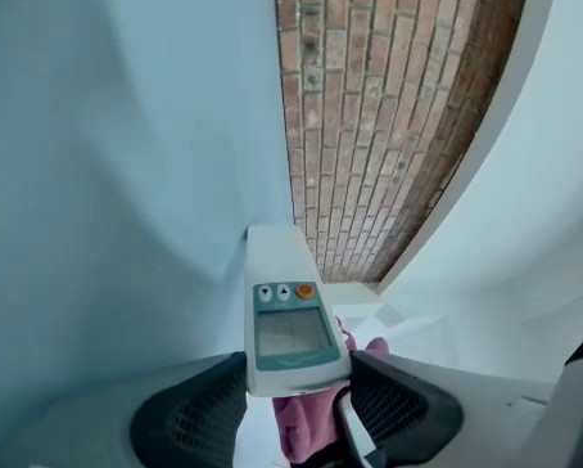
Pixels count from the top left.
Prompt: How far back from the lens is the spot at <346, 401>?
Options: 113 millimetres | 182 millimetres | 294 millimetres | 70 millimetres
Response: 113 millimetres

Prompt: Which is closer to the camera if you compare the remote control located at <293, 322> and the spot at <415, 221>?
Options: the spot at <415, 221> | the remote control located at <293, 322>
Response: the remote control located at <293, 322>

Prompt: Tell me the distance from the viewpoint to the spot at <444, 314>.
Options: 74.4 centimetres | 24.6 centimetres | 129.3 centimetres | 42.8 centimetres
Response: 129.3 centimetres

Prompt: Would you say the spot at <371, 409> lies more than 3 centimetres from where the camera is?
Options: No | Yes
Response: Yes

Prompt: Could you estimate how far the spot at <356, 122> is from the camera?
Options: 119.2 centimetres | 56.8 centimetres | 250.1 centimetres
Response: 56.8 centimetres

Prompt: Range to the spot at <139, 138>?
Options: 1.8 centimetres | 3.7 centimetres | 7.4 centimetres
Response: 7.4 centimetres

